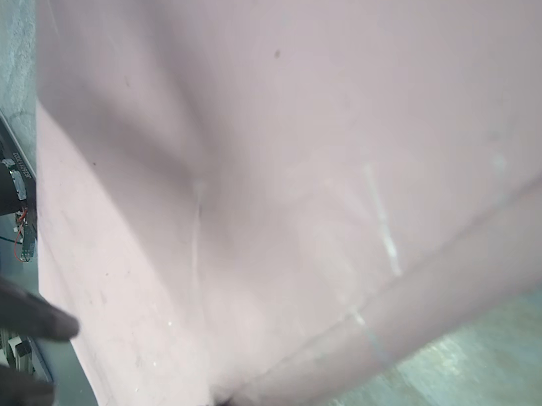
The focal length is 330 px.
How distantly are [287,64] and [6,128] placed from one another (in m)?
0.495

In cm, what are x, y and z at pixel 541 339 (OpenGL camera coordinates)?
(7.9, -3.9, -11.3)

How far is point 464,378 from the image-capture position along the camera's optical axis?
127mm

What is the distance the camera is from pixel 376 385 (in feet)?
0.487

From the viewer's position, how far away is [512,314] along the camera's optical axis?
0.116 m

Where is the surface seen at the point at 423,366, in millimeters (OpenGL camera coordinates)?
(57, -59, -135)

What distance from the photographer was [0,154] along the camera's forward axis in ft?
1.301

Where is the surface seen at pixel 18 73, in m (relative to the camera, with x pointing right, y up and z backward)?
(-0.272, 0.132, -0.330)

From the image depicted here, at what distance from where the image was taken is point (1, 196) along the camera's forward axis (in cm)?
36.4

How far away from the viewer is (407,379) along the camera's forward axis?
140mm

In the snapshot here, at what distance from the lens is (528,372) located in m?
0.116

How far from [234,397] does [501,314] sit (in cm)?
9.0

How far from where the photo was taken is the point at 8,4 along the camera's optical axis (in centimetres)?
30.4

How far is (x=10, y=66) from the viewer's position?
1.108 ft
